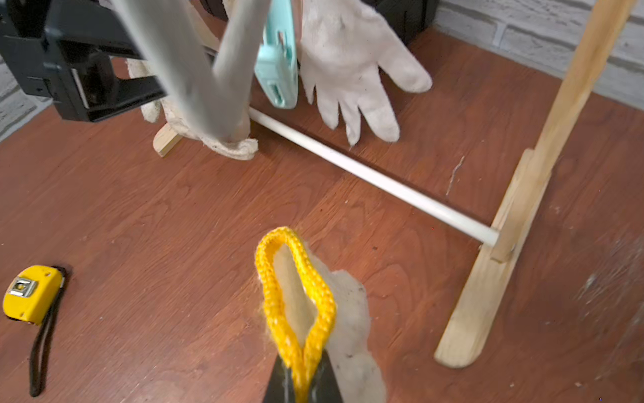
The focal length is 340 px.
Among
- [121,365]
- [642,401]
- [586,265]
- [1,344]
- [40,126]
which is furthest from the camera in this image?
[40,126]

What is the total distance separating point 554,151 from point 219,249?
0.319 metres

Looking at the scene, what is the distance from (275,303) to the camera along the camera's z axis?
0.344ft

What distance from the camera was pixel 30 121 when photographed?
0.553m

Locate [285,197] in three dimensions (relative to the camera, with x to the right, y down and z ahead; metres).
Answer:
(-0.044, -0.006, 0.394)

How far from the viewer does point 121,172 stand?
0.462 metres

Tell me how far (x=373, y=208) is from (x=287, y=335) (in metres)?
0.283

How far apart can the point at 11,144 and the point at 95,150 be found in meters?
0.187

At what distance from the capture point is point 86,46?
158mm

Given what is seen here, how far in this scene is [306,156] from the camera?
0.414 meters

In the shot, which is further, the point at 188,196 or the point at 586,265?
the point at 188,196

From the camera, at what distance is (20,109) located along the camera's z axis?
598 millimetres

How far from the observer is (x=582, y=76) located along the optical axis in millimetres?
154

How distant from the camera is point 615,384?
27.2 centimetres

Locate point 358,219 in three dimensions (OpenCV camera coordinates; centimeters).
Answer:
(3.7, 1.7, 36.6)

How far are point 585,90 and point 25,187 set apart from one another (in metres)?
0.659

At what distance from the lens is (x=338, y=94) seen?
0.364m

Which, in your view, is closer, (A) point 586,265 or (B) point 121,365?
(A) point 586,265

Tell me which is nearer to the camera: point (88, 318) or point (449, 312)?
point (449, 312)

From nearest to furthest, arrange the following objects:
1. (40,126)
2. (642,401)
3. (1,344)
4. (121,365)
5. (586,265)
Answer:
1. (642,401)
2. (586,265)
3. (121,365)
4. (1,344)
5. (40,126)

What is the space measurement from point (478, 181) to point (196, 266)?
317 mm

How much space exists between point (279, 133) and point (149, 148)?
20.2 cm

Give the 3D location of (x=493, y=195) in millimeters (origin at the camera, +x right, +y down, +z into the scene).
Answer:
(173, -7, 351)
